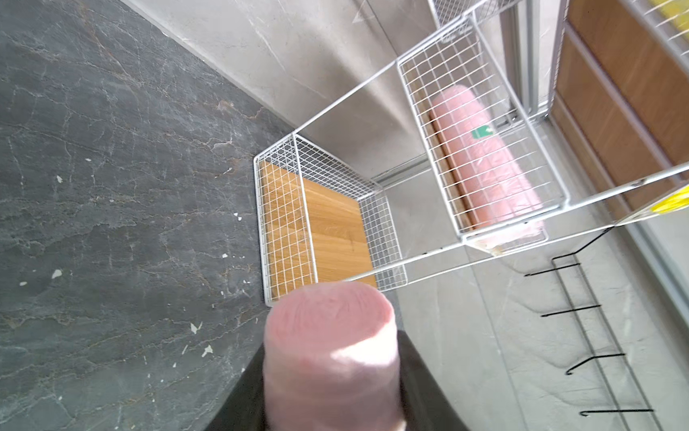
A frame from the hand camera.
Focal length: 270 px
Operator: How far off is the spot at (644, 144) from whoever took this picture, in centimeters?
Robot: Roughly 26 cm from the viewpoint.
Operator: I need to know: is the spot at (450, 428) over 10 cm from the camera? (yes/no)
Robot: No.
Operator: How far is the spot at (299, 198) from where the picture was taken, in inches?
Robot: Around 18 in.
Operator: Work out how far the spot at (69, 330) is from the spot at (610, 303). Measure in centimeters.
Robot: I get 77 cm.
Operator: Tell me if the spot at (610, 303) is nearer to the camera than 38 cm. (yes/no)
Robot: No.
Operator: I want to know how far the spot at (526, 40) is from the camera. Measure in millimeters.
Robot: 447 mm.
